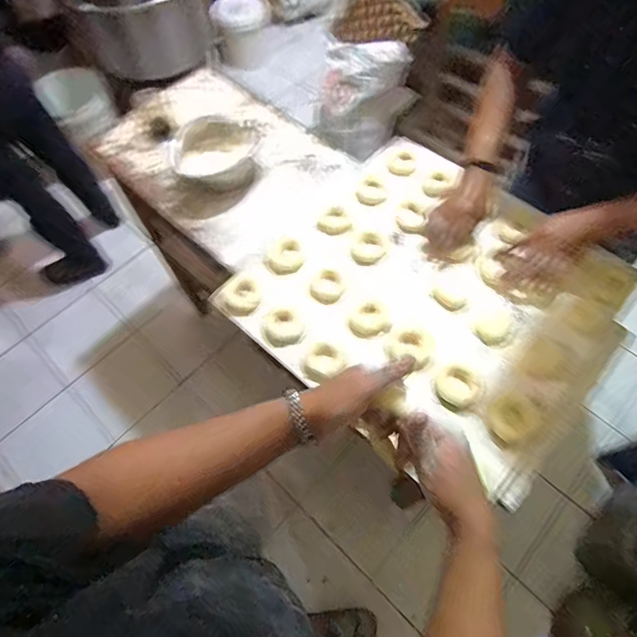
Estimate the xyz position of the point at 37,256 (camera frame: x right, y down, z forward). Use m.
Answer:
(-1.312, -0.289, 2.053)

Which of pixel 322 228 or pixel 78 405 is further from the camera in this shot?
pixel 78 405

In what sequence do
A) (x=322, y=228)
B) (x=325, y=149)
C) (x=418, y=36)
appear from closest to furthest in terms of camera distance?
1. (x=322, y=228)
2. (x=325, y=149)
3. (x=418, y=36)

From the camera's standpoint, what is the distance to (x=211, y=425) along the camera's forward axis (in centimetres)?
43.0

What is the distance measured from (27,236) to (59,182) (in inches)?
12.08

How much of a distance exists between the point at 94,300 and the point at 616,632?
7.115 feet

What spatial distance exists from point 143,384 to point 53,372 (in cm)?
45.4

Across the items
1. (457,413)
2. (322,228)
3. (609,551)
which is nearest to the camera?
(457,413)

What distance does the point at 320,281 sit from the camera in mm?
833

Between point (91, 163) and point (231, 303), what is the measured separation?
1.716 metres

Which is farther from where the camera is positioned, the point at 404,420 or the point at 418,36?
the point at 418,36

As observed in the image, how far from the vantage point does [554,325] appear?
76.8cm

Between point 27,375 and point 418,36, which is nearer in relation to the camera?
point 418,36

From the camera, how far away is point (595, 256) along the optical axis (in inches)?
31.95

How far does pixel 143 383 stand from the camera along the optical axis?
1820 millimetres

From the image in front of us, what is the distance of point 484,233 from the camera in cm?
85.1

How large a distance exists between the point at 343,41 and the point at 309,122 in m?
0.515

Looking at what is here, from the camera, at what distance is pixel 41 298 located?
204.3cm

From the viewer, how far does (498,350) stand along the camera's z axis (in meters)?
0.754

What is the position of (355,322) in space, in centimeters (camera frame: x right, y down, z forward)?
(6.7, 0.8, 79.5)

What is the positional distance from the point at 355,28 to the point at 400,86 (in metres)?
0.280

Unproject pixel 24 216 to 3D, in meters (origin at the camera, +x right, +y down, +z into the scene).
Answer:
(-1.399, -0.487, 2.095)

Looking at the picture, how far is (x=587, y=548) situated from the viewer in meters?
1.324
